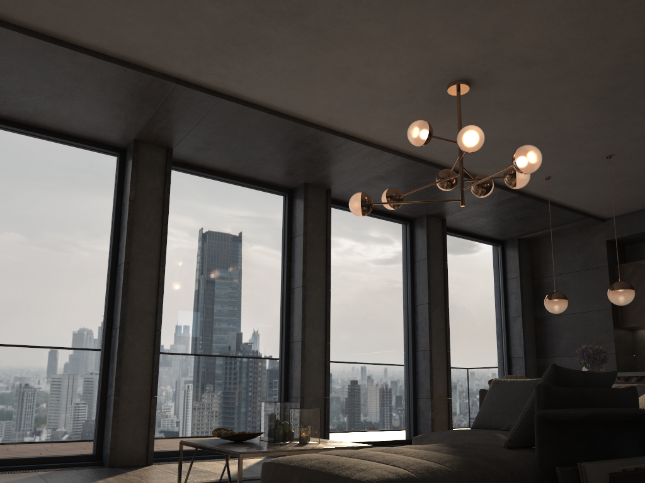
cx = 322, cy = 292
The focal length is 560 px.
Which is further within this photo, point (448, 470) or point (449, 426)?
point (449, 426)

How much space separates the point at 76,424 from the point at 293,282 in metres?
2.63

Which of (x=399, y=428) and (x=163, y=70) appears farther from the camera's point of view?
(x=399, y=428)

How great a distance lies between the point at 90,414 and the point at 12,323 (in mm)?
1029

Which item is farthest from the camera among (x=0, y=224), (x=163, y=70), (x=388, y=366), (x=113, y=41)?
(x=388, y=366)

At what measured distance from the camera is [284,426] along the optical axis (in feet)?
12.1

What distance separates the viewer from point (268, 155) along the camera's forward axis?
562 centimetres

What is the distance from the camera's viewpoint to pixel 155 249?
5.28 m

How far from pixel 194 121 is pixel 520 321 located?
558 cm

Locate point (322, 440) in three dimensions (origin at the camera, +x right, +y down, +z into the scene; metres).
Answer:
(0.00, 1.02, 3.84)

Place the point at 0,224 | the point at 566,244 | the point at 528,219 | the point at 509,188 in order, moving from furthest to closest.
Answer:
the point at 566,244, the point at 528,219, the point at 509,188, the point at 0,224

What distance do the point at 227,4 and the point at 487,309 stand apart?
6.01 m

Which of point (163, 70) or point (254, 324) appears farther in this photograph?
point (254, 324)

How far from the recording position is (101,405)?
16.5 ft

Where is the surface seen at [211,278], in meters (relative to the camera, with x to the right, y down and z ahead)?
(-1.17, -0.14, 5.84)

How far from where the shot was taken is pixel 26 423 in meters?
4.70

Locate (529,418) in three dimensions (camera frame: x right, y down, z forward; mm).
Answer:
(998, 609, 2682)

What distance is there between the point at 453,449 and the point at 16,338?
3.91 m

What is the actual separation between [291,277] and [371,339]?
137 centimetres

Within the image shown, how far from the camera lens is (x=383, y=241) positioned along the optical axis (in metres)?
7.29

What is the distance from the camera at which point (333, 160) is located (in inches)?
225

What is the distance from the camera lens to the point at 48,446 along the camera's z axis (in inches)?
188

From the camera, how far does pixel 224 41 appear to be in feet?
12.8
